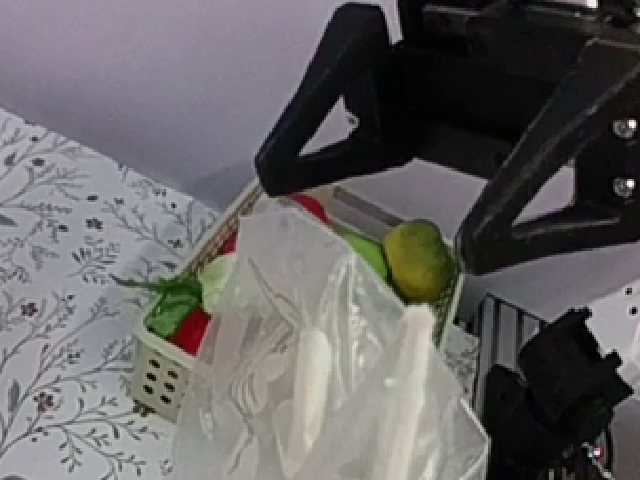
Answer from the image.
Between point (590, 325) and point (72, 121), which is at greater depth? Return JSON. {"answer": "point (72, 121)"}
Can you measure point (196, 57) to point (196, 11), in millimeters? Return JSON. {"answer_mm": 49}
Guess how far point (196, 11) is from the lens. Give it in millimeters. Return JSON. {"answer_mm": 688}
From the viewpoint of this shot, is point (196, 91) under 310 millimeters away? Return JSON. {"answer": false}
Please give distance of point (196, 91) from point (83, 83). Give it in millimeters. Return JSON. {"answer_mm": 141}
